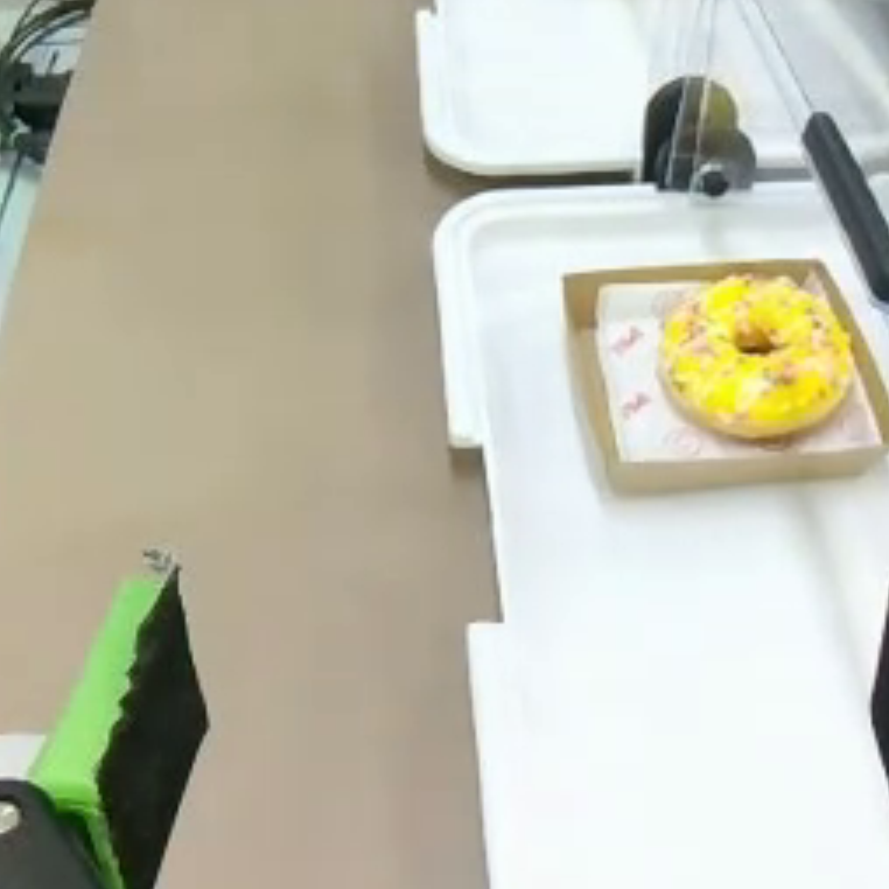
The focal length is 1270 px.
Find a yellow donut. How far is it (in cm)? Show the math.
Location: (761, 369)
Opposite edges: (663, 358), (852, 358)
Size in the image = 852 - 663 = 189 px
Physical size ≈ 9.3 cm
Distance from the camera = focal length · physical size / size in the image = 1270 · 9.3 / 189 = 62.5 cm
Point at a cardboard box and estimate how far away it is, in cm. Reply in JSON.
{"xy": [792, 460], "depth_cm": 56.8}
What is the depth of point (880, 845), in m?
0.437
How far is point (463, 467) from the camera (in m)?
0.593
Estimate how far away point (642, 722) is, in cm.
48.3
